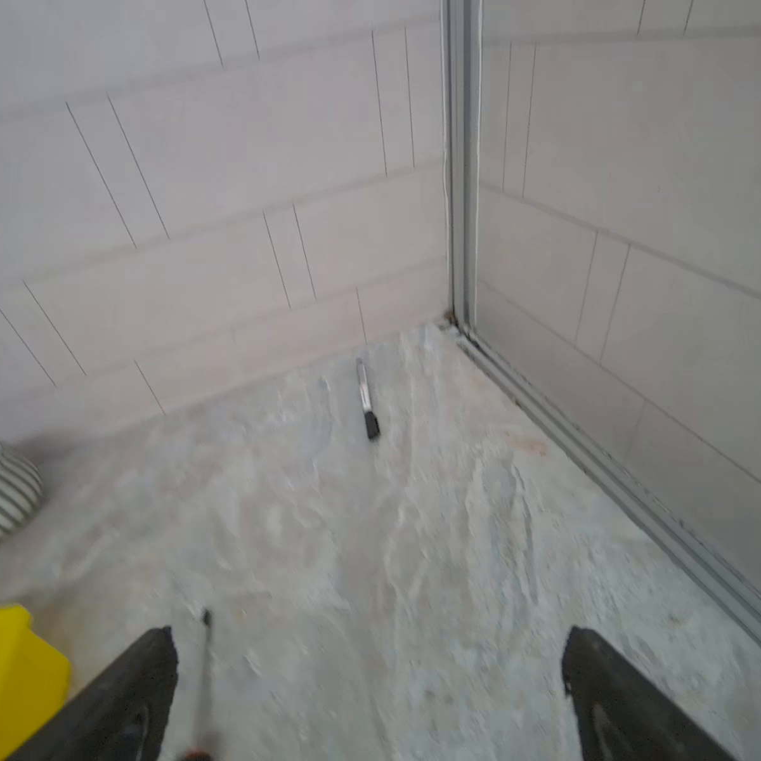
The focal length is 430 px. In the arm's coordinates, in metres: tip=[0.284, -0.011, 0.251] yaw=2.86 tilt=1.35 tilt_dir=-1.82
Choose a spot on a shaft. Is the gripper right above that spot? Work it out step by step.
Shaft: pixel (205, 653)
Going straight down, the gripper lands: below the image
Offset right in the image: about -0.178 m
Offset up in the image: about 0.095 m
Image right, in the arm's axes = (cos(yaw), sin(yaw)) = (cos(2.86), sin(2.86)) = (-0.961, 0.278)
Image up, in the arm's axes = (-sin(yaw), cos(yaw)) = (-0.278, -0.961)
Move = offset right * image right + offset up * image up = -0.178 * (-0.961, 0.278) + 0.095 * (-0.278, -0.961) = (0.145, -0.141) m
New position = tip + move = (0.284, -0.011) + (0.145, -0.141) = (0.429, -0.152) m
Length of the move = sqrt(0.145^2 + (-0.141)^2) = 0.202 m
Lined up (within 0.02 m)? 0.202 >= 0.02, so no
